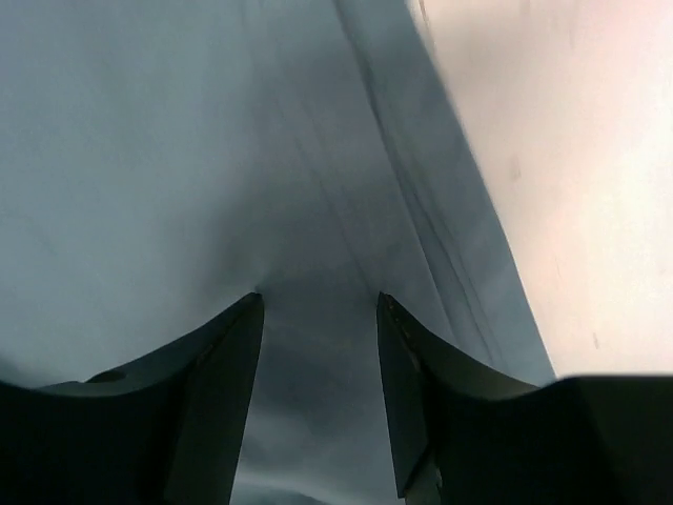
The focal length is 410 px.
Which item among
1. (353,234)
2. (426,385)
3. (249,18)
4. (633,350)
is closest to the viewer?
(426,385)

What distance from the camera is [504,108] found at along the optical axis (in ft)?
0.407

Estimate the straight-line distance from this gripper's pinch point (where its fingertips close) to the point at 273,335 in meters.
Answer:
0.022

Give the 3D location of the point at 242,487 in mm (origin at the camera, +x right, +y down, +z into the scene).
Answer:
(-44, 107, 191)

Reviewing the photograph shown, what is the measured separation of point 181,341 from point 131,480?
0.131ft

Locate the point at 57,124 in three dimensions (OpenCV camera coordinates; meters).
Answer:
(-0.083, -0.040, 0.120)

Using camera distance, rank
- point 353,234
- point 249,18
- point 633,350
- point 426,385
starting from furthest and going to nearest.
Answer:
1. point 633,350
2. point 353,234
3. point 249,18
4. point 426,385

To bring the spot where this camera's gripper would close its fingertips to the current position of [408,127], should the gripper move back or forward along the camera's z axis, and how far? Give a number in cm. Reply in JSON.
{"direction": "back", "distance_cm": 2.4}

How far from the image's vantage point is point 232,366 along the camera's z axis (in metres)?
0.106

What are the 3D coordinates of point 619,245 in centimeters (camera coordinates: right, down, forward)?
(10.1, -0.5, 14.6)

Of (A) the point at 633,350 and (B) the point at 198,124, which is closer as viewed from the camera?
(B) the point at 198,124

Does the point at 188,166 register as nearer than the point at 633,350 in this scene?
Yes

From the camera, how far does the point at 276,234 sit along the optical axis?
138mm

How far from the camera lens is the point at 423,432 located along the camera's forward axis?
7.3 cm

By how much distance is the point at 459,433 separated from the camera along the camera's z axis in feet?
0.174

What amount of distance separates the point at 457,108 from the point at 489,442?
0.101 metres

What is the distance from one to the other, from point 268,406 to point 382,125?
0.389 ft

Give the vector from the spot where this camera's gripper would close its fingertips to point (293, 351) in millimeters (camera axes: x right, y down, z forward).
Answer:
(-10, 19, 9)

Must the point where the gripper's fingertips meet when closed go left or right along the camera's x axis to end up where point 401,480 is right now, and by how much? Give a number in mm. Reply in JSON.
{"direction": "right", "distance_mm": 22}

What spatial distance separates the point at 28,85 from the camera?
0.116 meters

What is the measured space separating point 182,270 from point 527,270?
0.402 feet

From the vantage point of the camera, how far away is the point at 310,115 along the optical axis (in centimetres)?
12.3

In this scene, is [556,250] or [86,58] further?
[556,250]

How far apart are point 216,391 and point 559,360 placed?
5.52 inches

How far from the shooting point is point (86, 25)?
0.362ft

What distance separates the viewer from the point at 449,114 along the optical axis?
0.124 metres

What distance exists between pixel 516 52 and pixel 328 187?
0.222 ft
